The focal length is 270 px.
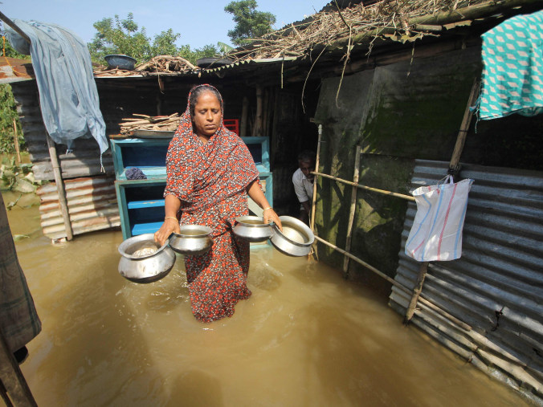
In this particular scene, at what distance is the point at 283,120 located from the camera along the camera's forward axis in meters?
5.58

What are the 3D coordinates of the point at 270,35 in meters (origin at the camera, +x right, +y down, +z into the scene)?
(-0.03, -3.39, 5.45)

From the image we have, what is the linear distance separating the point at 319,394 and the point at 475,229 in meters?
2.05

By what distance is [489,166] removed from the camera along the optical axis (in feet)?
8.06

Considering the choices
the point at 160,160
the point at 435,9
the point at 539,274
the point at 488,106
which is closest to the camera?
the point at 488,106

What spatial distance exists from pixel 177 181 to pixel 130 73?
12.7ft

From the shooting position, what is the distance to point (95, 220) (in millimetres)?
5593

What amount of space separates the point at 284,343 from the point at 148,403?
1.37m

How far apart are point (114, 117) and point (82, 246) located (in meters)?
2.71

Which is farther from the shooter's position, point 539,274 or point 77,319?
point 77,319

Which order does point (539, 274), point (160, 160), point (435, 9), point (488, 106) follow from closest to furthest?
point (488, 106)
point (539, 274)
point (435, 9)
point (160, 160)

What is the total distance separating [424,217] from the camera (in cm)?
260

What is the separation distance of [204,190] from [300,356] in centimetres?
193

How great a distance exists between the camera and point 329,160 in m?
4.17

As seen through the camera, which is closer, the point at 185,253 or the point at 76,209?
the point at 185,253

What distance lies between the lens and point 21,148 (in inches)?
537

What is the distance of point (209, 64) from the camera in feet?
16.5

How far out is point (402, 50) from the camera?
9.82 ft

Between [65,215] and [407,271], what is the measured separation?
19.7 ft

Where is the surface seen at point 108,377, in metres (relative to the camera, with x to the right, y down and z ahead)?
(-1.52, 1.62, 2.47)

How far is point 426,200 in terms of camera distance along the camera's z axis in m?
2.56

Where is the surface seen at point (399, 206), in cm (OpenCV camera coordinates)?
(152, 4, 324)
